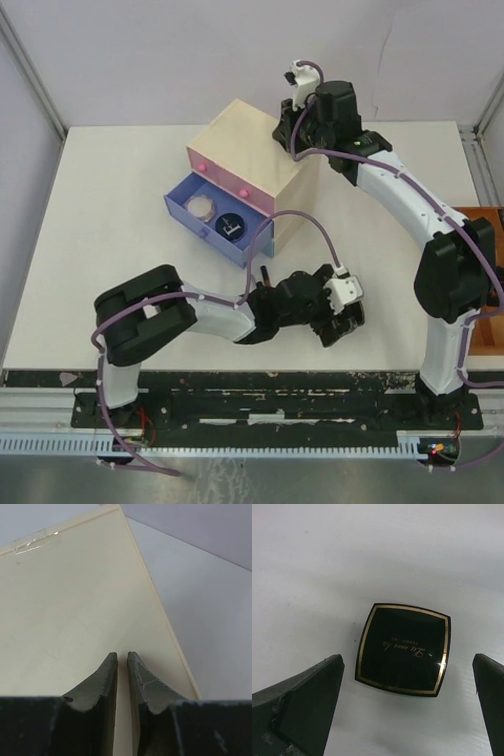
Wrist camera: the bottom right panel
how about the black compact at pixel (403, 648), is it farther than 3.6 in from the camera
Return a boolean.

True

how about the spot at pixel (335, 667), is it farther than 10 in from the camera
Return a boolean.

False

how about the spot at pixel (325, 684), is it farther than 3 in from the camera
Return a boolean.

True

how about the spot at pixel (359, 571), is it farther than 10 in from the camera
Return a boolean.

False

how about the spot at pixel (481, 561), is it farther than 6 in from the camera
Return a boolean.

True

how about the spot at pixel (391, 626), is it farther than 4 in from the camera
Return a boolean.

True

